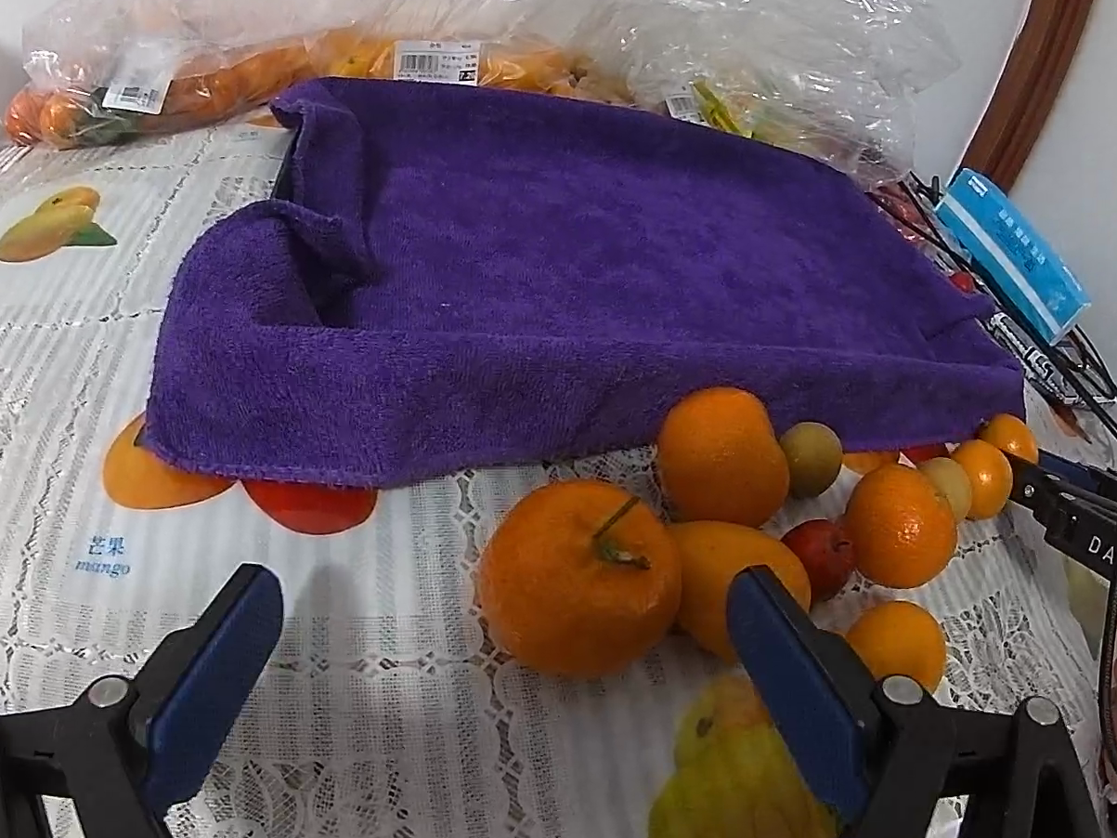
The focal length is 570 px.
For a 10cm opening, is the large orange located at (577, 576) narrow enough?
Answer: yes
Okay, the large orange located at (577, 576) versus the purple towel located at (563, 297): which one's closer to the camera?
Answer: the large orange
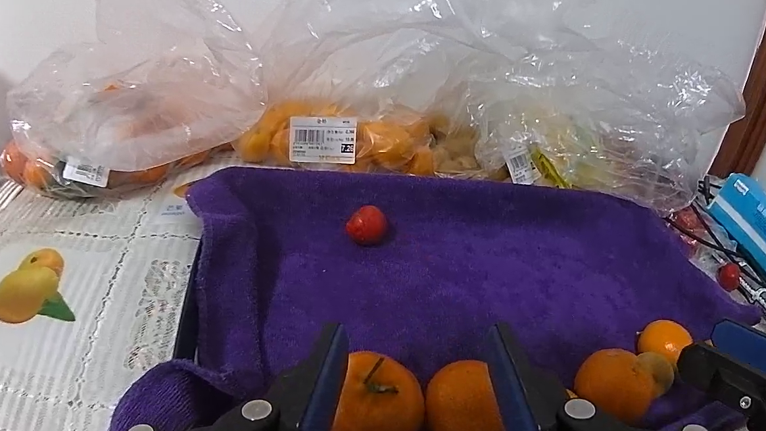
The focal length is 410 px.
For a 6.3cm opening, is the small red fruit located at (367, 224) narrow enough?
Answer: yes
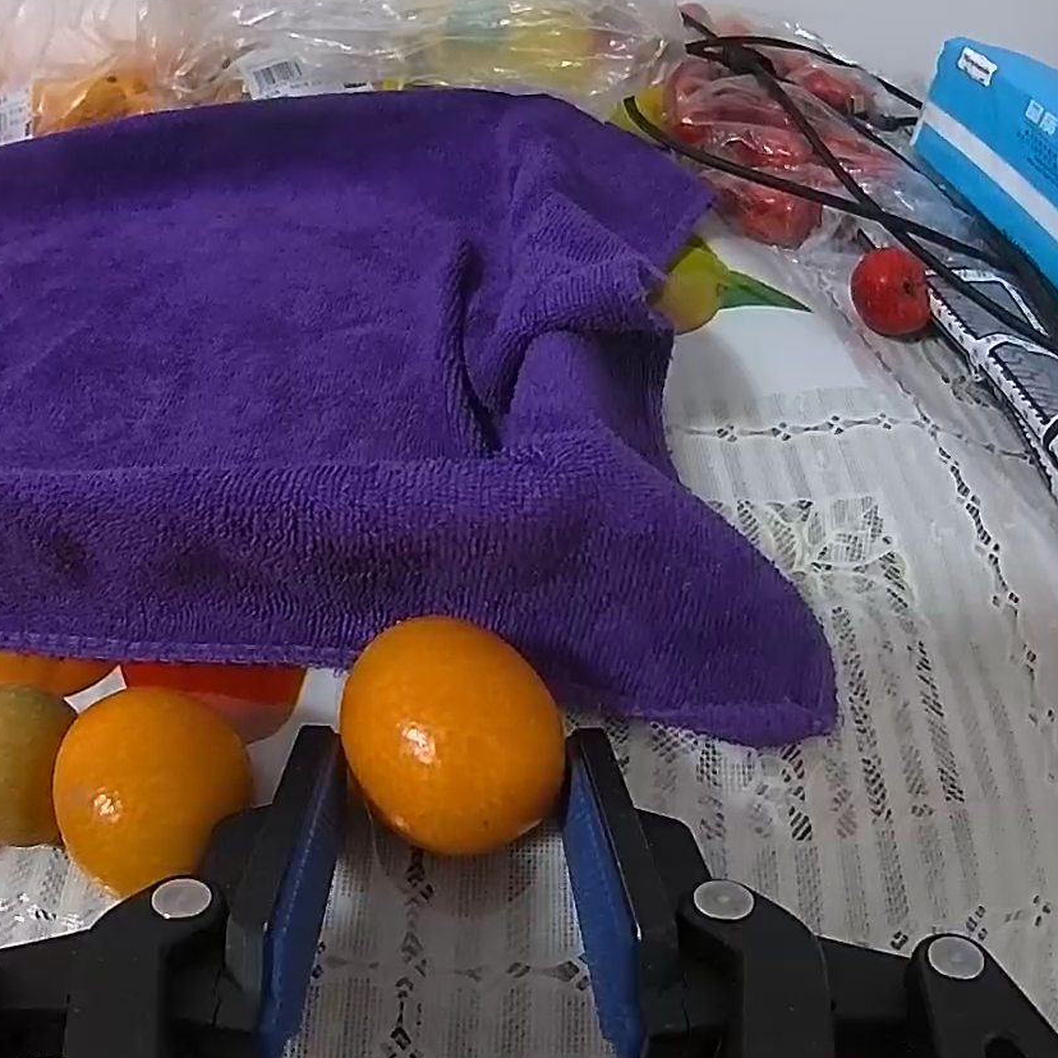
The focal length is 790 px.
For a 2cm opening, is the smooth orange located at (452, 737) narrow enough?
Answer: no
